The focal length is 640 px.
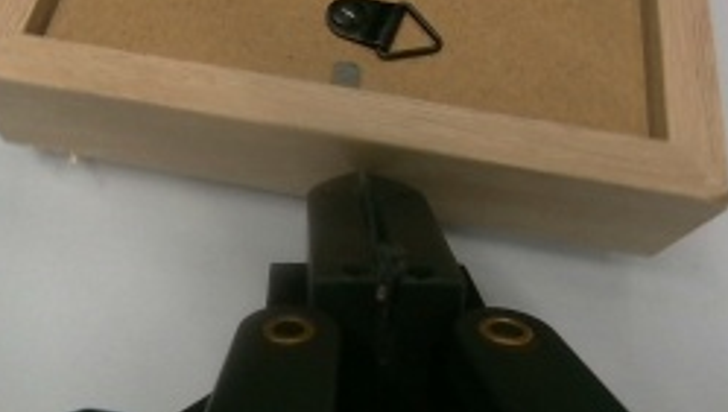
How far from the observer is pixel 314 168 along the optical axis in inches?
4.61

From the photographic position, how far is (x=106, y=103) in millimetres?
121

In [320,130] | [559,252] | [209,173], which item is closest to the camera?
[320,130]

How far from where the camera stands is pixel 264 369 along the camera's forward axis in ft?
0.20

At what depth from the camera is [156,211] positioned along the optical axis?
5.94 inches

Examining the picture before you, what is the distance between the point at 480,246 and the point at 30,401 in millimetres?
105

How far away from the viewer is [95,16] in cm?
14.1

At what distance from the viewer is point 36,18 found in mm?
128

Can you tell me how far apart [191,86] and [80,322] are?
0.216ft

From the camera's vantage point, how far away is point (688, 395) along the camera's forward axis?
14.3 centimetres

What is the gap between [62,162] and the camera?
6.05 inches

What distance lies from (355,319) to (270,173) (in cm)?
5.5

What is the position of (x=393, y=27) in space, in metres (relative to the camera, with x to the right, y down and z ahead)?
(0.006, -0.042, 0.150)

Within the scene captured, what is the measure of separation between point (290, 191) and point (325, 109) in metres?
0.03

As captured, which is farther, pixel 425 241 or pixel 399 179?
pixel 399 179

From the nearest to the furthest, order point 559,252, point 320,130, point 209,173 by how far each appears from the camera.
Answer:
point 320,130, point 209,173, point 559,252

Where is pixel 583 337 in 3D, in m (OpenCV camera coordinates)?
(0.048, 0.029, 0.146)

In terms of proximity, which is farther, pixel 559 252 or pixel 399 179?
pixel 559 252

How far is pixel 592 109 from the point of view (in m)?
0.15

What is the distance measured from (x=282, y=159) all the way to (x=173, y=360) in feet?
0.18

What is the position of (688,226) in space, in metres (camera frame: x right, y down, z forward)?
(0.064, 0.004, 0.134)
